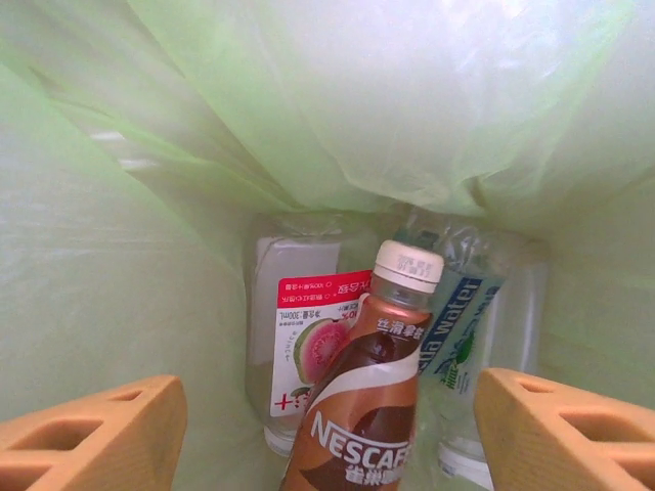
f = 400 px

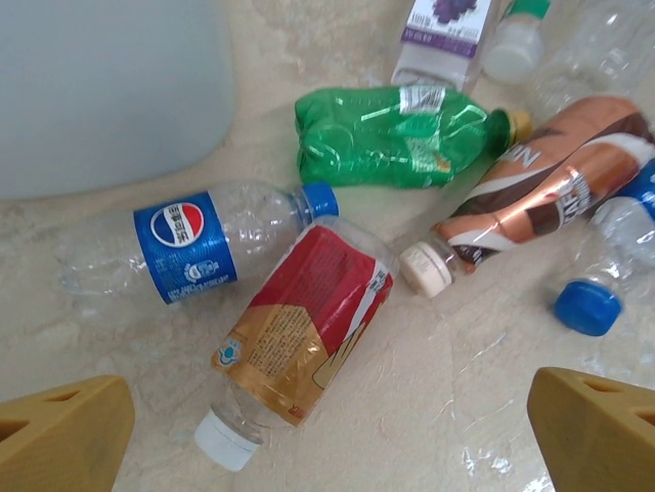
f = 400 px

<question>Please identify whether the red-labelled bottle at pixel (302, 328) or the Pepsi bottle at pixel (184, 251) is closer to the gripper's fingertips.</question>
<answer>the red-labelled bottle</answer>
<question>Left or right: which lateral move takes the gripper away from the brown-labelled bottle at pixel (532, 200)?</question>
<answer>left</answer>
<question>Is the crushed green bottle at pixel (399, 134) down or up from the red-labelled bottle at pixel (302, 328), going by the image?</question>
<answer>up</answer>
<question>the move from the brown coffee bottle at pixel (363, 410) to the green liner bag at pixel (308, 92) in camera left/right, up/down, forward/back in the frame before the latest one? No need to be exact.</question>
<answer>left 0.02 metres; up 0.13 metres; back 0.05 metres</answer>
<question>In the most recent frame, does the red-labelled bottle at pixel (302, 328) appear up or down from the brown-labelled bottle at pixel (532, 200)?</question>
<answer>down</answer>
